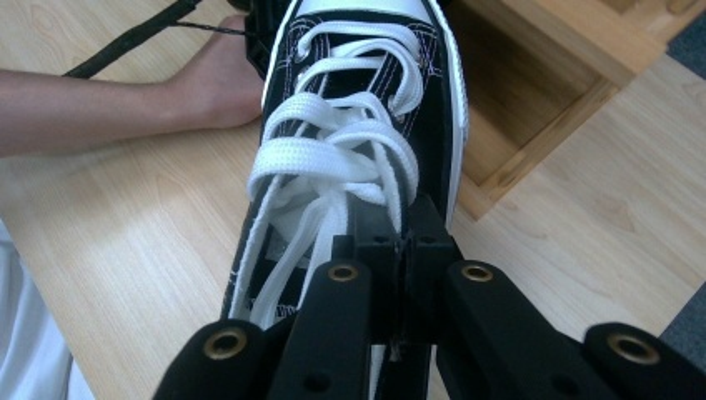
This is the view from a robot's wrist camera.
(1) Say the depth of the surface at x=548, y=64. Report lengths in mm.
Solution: Around 365 mm
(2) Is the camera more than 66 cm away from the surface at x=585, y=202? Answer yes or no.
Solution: No
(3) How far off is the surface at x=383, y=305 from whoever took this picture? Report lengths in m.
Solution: Around 0.082 m
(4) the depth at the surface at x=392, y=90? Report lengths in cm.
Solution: Around 12.5 cm
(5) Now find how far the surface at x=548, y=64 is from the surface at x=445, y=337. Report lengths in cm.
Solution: Around 37.9 cm
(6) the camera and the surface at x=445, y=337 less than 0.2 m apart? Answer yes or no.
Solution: Yes
